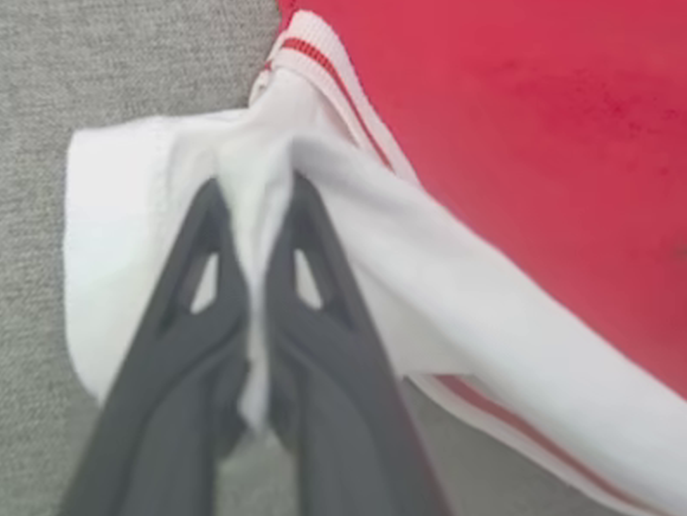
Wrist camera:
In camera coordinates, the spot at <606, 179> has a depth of 21 cm.
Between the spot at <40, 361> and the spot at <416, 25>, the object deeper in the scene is the spot at <416, 25>.
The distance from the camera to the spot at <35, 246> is 17 cm.
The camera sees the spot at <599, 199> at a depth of 21 cm.
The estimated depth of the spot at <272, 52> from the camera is 19 cm.
